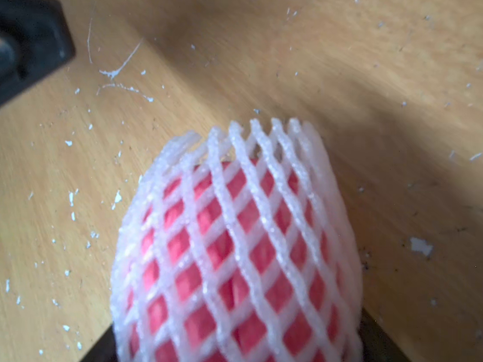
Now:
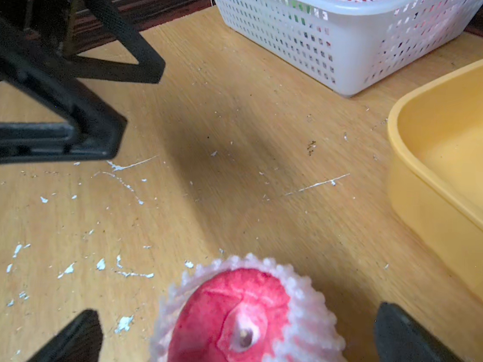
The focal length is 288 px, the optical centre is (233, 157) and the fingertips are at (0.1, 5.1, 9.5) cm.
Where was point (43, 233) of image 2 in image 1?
[83, 173]
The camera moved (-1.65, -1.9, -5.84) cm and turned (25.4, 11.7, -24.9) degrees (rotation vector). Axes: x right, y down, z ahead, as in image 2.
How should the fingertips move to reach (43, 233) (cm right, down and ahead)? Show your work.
Match in image 1: (83, 173)
Lens distortion: small
Without the rotation = (83, 173) rotated by (-25.4, -11.7, 24.9) degrees = (-40, 222)
Parallax in x = -40 - 43 = -83 px
Pixels from centre = -40 - 233 = -273 px
Depth = (focal length * move right - pixels from centre * move ahead) / parallax = (288 * (-1.65) - (-273) * (-5.84)) / (-83) = (-475.2 - 1594.32) / (-83) = -2069.52 / (-83) = 24.9 cm
Right of the camera ≈ -16.5 cm
Down from the camera ≈ 6.1 cm
Offset = (right, down, depth) - fingertips = (-16.5, 6.1, 24.9) - (0.1, 5.1, 9.5) = (-16.6, 1.0, 15.4) cm
Between the fingers? no
